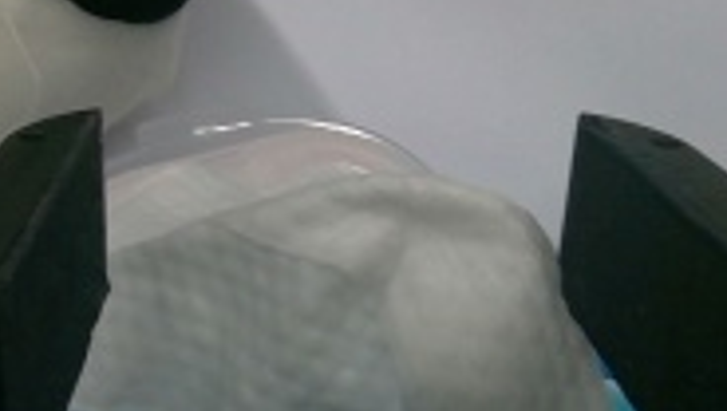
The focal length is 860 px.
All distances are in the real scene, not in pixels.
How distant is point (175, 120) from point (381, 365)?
153 mm

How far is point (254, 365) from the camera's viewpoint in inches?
4.26

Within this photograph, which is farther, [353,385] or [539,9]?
[539,9]

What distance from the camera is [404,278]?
0.341 ft

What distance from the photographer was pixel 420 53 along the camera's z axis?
0.269 m

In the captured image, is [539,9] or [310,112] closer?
[310,112]

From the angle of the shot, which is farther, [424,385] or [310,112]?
[310,112]

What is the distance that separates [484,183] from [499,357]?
153 mm

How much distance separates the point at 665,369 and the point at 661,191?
0.053 ft

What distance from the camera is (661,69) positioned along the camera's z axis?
0.286m

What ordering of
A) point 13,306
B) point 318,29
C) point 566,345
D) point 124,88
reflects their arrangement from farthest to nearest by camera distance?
point 318,29
point 124,88
point 566,345
point 13,306

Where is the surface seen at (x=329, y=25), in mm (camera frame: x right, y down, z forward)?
(-11, -56, 266)

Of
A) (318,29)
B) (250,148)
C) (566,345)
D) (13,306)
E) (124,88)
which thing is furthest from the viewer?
(318,29)

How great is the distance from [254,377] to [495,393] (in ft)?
0.094

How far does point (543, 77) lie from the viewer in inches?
10.80

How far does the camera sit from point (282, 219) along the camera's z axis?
106 millimetres

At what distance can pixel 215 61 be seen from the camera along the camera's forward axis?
0.824 ft

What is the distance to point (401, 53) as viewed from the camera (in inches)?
10.52

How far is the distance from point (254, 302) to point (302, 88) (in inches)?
6.02

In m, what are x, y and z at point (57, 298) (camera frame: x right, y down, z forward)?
(-0.029, 0.009, 0.080)

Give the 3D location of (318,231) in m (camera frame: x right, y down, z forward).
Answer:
(-0.006, 0.003, 0.105)

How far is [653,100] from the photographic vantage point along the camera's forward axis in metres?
0.279

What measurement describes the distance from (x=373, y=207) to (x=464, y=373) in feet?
0.070
